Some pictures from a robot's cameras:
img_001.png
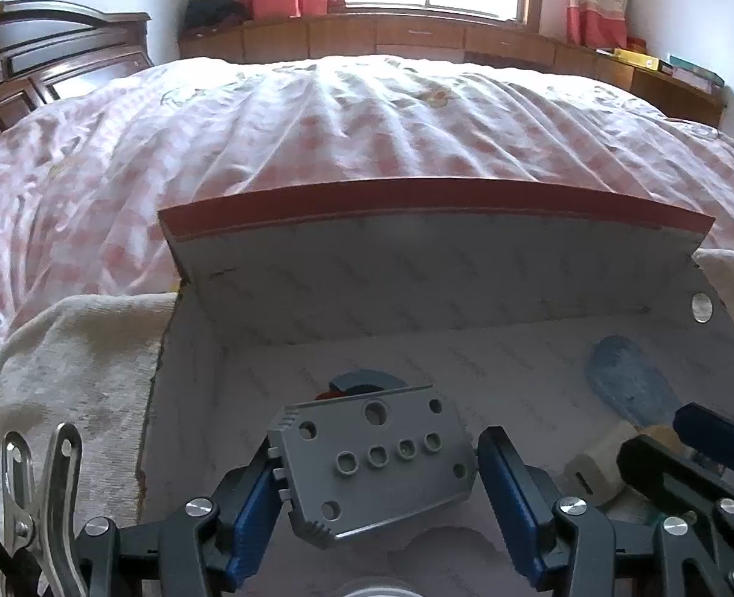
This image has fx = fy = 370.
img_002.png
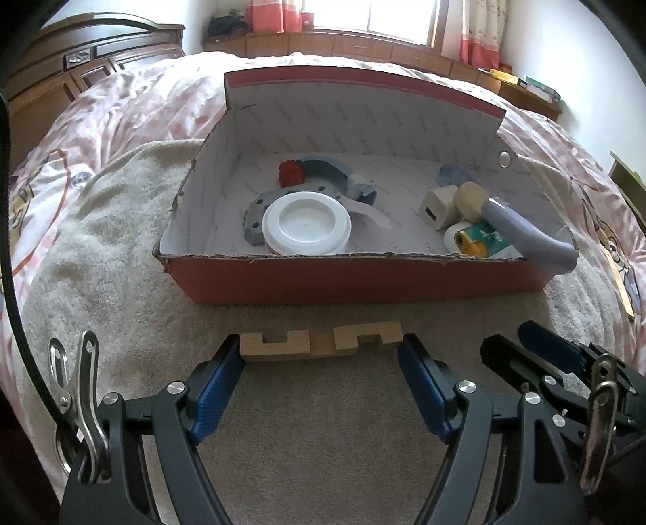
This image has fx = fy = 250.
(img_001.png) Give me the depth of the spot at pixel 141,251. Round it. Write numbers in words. twenty-six centimetres
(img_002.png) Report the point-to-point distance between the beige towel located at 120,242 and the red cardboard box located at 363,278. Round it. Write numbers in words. nineteen centimetres
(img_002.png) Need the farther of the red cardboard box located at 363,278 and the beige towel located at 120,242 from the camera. the beige towel
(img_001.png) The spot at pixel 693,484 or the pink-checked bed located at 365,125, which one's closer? the spot at pixel 693,484
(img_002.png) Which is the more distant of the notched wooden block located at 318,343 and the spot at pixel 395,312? the spot at pixel 395,312
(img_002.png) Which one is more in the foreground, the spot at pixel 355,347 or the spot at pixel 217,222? the spot at pixel 355,347
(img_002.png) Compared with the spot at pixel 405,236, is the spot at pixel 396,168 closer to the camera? nope
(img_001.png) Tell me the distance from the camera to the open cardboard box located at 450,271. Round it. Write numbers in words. sixteen centimetres
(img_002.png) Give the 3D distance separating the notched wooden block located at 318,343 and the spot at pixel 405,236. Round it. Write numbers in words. ten centimetres
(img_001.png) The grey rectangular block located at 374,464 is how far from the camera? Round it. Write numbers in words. ten centimetres
